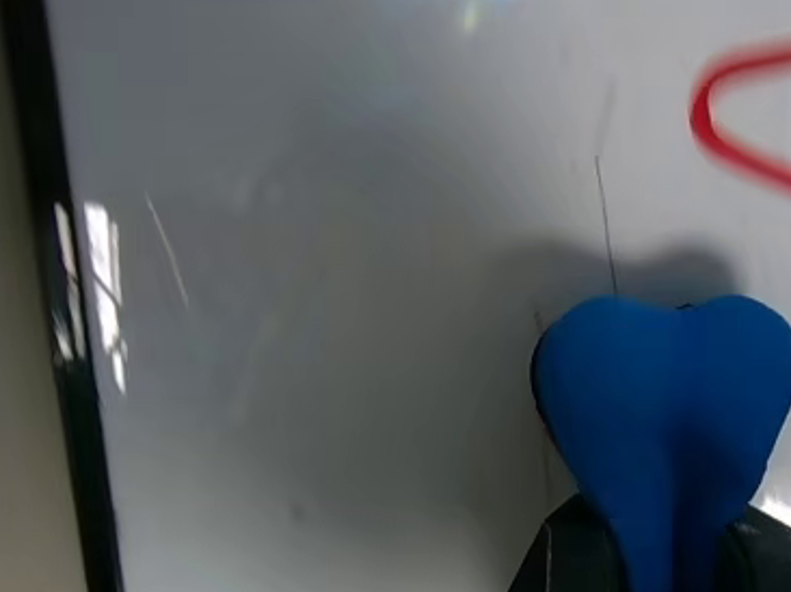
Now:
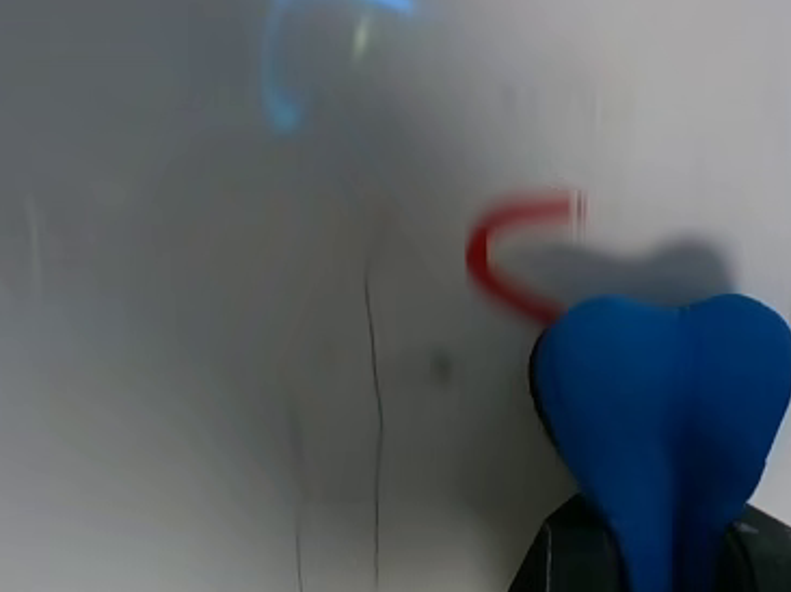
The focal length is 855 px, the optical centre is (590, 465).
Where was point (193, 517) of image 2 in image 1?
[375, 418]
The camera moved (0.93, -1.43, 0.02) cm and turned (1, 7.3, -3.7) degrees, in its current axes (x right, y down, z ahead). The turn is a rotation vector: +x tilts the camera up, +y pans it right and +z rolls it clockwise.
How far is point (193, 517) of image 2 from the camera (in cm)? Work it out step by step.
Match in image 1: (375, 418)
Lens distortion: small
Corrected for the turn = (375, 418) rotated by (-1, -7.3, 3.7) degrees = (258, 413)
Parallax in y = 413 - 517 = -104 px
Pixels from centre = 413 - 465 = -52 px
Depth = (focal length * move down - pixels from centre * move ahead) / parallax = (855 * (-1.43) - (-52) * 0.02) / (-104) = (-1222.65 - (-1.04)) / (-104) = -1221.61 / (-104) = 11.7 cm
